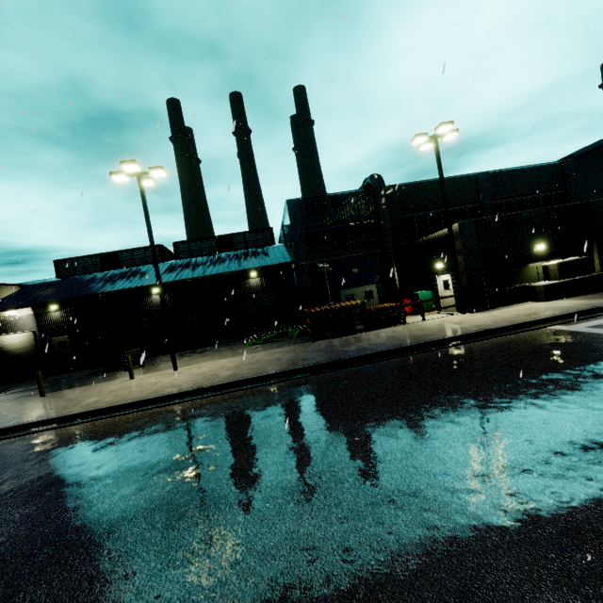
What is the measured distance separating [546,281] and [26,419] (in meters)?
23.9

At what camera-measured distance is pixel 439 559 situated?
3.02 m

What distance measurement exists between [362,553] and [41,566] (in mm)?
4093

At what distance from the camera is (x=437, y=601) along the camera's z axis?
104 inches

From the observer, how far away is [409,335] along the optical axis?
13258 mm

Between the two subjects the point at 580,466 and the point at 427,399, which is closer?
the point at 580,466

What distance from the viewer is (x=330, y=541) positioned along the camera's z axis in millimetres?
3473

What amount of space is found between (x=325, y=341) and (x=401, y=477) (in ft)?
37.2

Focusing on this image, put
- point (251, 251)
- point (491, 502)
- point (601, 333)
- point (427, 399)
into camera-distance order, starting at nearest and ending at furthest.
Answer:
1. point (491, 502)
2. point (427, 399)
3. point (601, 333)
4. point (251, 251)

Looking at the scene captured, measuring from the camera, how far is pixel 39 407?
39.5 feet

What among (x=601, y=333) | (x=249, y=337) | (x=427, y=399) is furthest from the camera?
(x=249, y=337)

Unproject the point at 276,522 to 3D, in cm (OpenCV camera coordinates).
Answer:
(-32, 287, 392)

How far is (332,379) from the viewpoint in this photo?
32.0 feet

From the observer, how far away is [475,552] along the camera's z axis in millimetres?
3027

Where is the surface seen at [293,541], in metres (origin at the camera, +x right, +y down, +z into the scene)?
(-0.09, 2.84, 3.57)

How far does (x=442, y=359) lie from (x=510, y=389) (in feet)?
10.3

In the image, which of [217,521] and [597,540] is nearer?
[597,540]

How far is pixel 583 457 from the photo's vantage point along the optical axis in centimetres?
411

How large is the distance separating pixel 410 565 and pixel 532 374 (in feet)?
20.5

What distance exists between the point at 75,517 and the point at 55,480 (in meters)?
2.00

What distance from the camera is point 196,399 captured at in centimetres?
1012

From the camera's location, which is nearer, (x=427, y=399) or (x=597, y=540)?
(x=597, y=540)

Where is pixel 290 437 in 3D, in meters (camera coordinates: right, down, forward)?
(-0.22, 2.80, 6.21)
